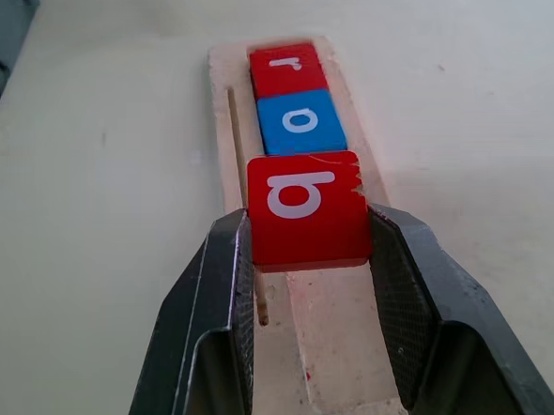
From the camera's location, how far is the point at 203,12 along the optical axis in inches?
8.00

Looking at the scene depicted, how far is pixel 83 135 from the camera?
6.40 inches

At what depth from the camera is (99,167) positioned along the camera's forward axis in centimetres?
15.3

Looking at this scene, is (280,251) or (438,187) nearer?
(280,251)

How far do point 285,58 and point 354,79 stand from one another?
0.111ft

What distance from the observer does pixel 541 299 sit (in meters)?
0.12

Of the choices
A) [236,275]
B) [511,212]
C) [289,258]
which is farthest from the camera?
[511,212]

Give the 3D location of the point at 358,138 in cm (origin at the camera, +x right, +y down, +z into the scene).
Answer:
(3.3, -2.8, 15.1)

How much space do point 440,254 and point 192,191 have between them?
0.327ft

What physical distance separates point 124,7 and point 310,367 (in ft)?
0.71

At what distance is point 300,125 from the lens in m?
0.15

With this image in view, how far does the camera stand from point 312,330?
11.2cm

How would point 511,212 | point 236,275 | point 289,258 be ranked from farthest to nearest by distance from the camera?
point 511,212 → point 289,258 → point 236,275

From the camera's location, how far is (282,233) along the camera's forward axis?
3.80 inches

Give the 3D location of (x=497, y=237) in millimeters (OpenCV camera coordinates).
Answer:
(79, 11, 132)

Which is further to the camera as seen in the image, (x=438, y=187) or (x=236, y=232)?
(x=438, y=187)

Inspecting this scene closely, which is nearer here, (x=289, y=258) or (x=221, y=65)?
(x=289, y=258)

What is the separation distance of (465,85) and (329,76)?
64 millimetres

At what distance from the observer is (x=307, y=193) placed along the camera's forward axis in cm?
10.0

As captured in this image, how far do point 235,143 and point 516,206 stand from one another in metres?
0.11

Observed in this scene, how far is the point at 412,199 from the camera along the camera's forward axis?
14.1cm

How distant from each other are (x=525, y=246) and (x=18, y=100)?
0.23 m

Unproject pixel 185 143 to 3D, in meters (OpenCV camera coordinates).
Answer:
(-0.039, -0.027, 0.157)
